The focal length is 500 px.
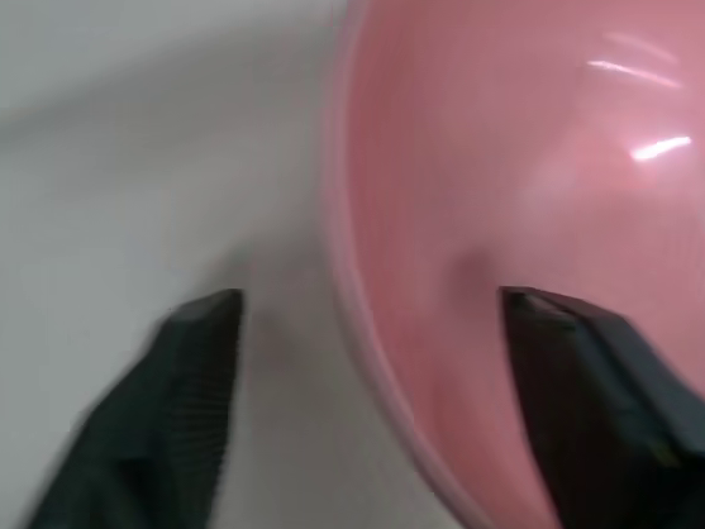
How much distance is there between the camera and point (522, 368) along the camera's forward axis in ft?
0.309

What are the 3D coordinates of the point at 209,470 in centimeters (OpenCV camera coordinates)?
(-2.3, 3.3, 7.9)

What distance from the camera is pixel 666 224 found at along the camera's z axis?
136mm

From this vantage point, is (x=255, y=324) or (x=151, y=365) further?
(x=255, y=324)

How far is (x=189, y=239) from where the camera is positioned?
0.358ft

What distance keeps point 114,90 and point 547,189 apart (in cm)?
10.6

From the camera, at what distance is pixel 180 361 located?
2.83 inches

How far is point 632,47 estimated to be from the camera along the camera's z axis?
13.1cm

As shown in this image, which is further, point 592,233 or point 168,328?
point 592,233

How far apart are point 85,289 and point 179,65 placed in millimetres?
57

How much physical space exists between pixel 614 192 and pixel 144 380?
12.1 centimetres

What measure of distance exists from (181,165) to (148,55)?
1.14 inches

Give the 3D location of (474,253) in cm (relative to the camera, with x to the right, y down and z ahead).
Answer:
(2.7, -0.2, 11.3)

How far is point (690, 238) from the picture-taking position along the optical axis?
0.138 metres

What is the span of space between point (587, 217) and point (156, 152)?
108 millimetres

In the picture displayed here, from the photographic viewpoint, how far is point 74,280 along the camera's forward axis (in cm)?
10.2

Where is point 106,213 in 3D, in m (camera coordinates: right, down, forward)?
(-0.054, -0.011, 0.106)

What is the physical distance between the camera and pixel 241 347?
10.4 cm

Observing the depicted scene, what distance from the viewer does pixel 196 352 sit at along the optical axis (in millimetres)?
74

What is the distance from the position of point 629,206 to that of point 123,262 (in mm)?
126
